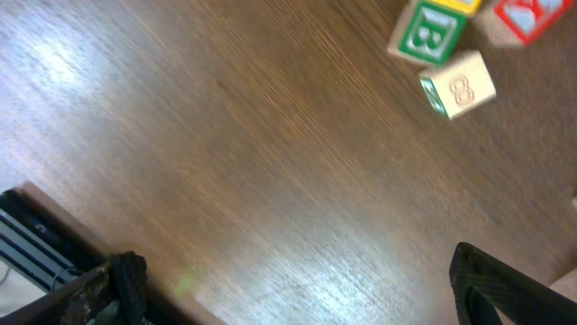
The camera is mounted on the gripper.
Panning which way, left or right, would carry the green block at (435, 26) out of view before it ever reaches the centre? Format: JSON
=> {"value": "left"}
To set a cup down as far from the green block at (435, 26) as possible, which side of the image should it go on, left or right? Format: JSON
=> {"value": "left"}
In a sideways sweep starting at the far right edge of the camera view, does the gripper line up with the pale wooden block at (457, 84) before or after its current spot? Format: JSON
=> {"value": "before"}
